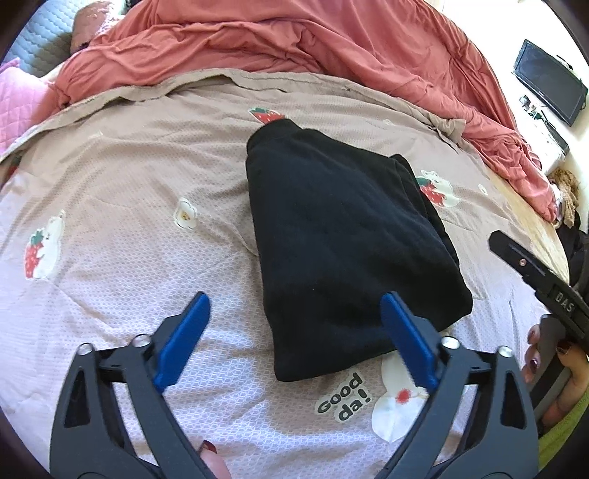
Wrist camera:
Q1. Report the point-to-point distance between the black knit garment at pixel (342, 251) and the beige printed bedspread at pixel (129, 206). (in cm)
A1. 22.6 cm.

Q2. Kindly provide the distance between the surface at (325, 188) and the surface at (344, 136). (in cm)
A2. 20.9 cm.

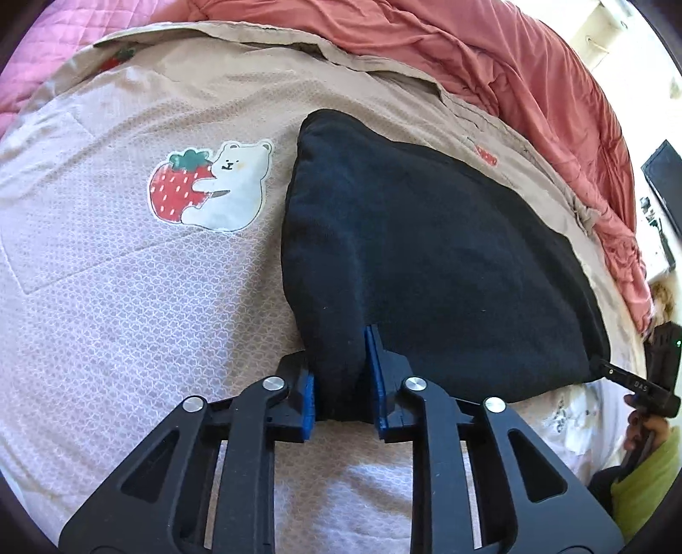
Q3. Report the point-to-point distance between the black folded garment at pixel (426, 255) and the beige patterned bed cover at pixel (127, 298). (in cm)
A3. 16.8 cm.

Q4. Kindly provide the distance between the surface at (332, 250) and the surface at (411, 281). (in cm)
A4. 4.7 cm.

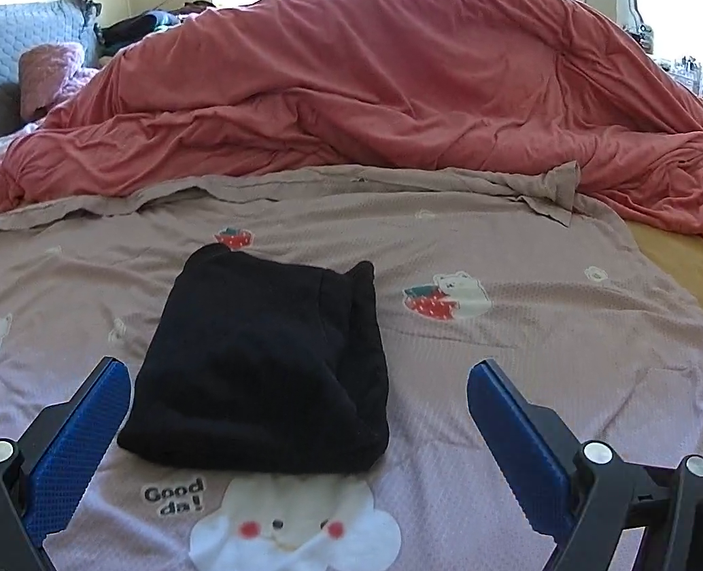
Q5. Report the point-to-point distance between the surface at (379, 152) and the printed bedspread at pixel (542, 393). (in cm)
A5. 49.2 cm.

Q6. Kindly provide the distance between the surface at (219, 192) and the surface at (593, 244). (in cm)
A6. 60.6 cm.

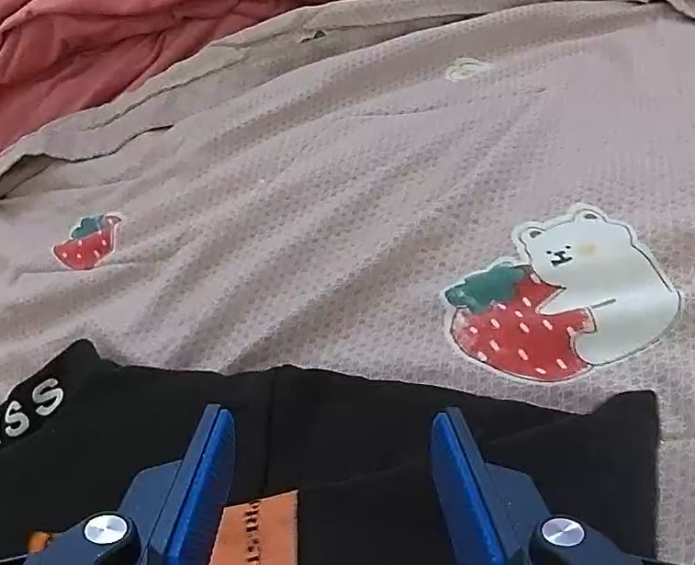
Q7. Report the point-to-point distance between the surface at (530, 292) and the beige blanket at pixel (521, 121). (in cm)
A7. 12.7 cm.

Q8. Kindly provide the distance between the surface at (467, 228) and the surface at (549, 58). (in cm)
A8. 17.2 cm.

